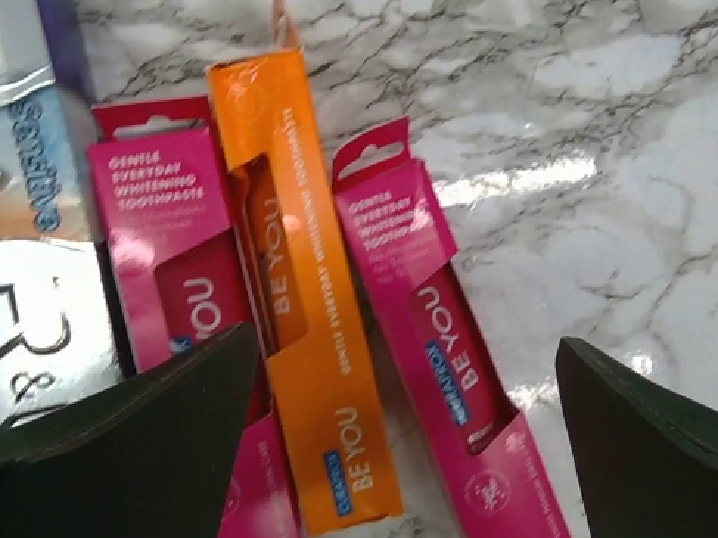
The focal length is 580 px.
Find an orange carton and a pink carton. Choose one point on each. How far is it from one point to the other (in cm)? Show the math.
Orange carton: pixel (292, 240), depth ≈ 18.6 cm
Pink carton: pixel (403, 248), depth ≈ 19.6 cm
Gap in the image plane ≈ 3.5 cm
Depth gap = 19.6 - 18.6 = 1.0 cm
Straight-line distance = sqrt(gap in the image plane^2 + depth gap^2) = sqrt(3.5^2 + 1.0^2) = 3.6 cm
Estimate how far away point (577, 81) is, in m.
0.25
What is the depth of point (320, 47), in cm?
22.6
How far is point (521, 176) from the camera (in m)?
0.24
